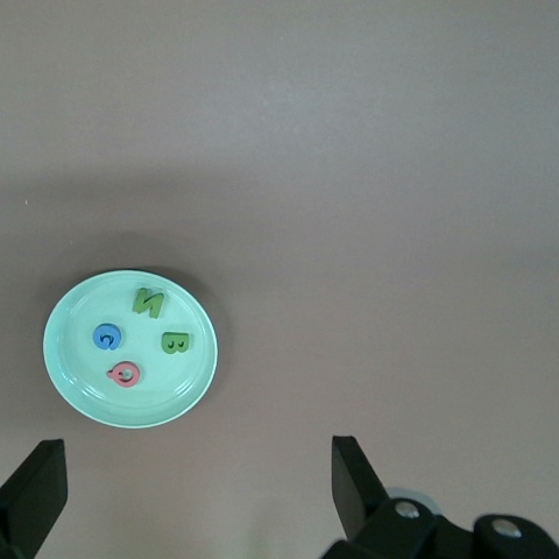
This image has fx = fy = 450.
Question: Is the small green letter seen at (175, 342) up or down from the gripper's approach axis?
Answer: down

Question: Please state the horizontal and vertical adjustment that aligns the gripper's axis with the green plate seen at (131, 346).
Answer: 10.2 cm left, then 6.1 cm down

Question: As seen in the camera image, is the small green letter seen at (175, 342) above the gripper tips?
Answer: yes

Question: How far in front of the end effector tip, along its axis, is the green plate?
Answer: 37.1 cm

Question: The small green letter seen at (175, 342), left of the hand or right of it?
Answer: left

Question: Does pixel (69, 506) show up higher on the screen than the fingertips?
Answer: no

